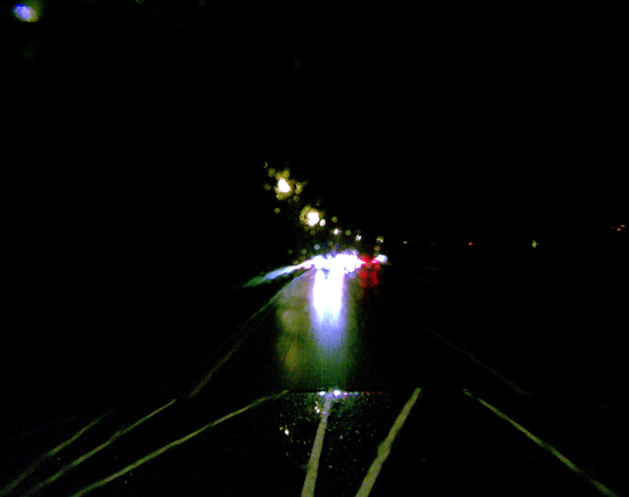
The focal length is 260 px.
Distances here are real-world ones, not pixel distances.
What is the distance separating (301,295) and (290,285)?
357cm

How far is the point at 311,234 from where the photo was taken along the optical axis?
143 feet

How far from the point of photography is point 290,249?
249 ft

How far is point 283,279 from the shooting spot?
17472 mm

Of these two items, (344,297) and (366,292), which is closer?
(344,297)

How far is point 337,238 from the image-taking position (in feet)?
225

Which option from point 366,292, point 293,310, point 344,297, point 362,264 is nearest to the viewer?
point 293,310

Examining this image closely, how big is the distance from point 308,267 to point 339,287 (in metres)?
19.2

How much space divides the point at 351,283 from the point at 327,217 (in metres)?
29.3

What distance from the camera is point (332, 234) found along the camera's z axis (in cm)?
6868

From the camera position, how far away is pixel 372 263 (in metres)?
25.5

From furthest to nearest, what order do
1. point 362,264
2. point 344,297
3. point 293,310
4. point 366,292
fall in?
point 362,264 → point 366,292 → point 344,297 → point 293,310

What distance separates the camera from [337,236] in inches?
2710

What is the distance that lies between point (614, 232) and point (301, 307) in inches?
723

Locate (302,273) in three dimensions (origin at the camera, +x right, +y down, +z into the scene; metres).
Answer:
(-1.07, 2.20, 22.62)

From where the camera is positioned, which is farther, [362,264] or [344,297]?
[362,264]

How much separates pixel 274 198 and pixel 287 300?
35.6 feet

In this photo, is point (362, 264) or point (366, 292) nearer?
point (366, 292)

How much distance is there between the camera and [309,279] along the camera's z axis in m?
17.9

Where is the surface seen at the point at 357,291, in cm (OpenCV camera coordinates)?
(194, 194, 1168)

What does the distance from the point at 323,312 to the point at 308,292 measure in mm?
3970

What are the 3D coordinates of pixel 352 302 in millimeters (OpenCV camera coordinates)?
(1338, 1892, 9047)

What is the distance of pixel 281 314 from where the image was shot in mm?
7482
